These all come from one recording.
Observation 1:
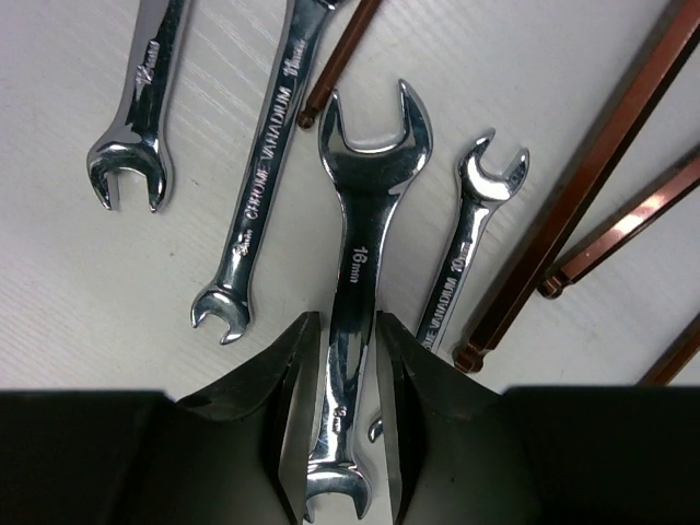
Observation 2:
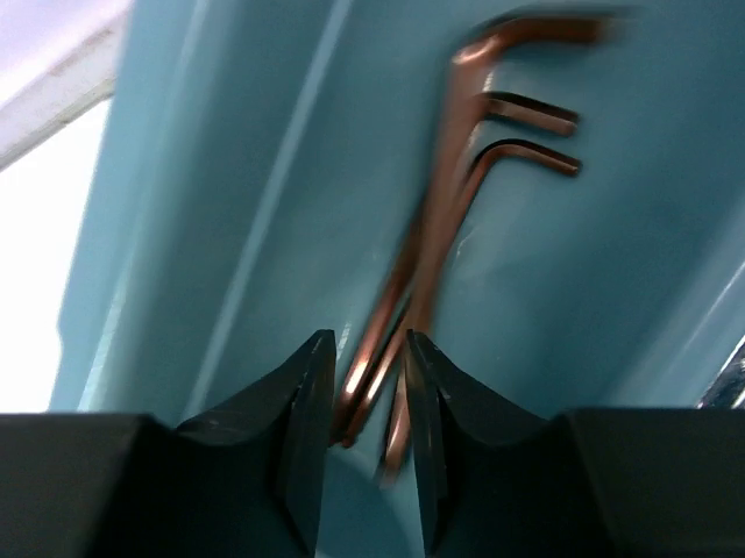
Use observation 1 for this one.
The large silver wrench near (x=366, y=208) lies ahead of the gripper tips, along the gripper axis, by 0.6 inches.
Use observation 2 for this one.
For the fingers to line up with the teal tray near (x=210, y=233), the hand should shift 1.8 inches to the left.
